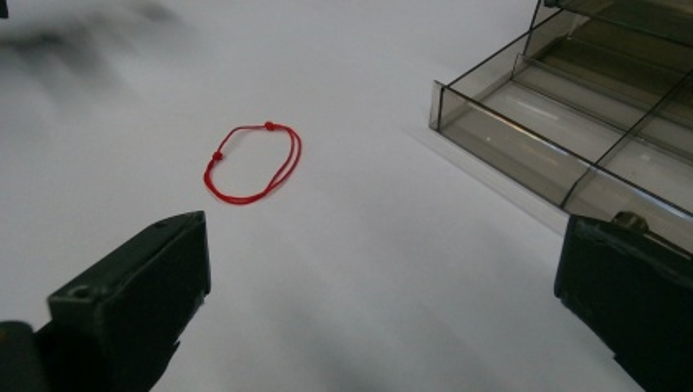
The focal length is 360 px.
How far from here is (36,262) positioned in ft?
0.54

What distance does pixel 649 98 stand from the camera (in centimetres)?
19.5

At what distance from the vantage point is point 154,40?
302 mm

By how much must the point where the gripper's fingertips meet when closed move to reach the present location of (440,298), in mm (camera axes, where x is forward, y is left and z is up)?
(23, -27, -32)

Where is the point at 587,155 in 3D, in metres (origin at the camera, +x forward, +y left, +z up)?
(0.174, -0.119, 0.020)

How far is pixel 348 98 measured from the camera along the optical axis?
222mm

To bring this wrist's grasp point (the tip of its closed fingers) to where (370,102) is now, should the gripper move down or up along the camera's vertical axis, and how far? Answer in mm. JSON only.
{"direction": "up", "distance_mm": 64}

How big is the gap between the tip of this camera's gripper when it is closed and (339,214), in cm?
5.4

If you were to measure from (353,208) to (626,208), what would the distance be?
0.11 m

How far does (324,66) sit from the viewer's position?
0.25 meters

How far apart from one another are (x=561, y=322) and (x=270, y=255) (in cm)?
11.5

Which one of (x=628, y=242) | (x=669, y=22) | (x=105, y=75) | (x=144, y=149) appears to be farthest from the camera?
(x=105, y=75)

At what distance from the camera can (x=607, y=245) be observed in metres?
0.07

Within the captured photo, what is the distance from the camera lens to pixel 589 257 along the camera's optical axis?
7.6 centimetres

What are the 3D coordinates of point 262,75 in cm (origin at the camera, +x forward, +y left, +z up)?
(24.8, 5.8, 8.4)

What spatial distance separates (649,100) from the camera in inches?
7.64

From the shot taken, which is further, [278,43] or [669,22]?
[278,43]

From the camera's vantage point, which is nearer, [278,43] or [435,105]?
[435,105]

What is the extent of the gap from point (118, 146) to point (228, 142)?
0.231 feet

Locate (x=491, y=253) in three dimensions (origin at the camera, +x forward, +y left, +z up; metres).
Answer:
(0.145, -0.059, -0.024)

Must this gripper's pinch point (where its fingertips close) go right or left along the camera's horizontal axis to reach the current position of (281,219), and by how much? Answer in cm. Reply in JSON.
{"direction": "left", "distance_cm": 3.9}

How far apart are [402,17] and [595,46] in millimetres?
137

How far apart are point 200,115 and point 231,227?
9.7cm

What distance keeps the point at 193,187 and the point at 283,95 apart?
8.4 cm

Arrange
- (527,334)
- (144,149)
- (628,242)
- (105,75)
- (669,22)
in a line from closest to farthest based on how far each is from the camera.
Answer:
(628,242) → (527,334) → (669,22) → (144,149) → (105,75)

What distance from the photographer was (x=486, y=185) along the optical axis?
0.17m
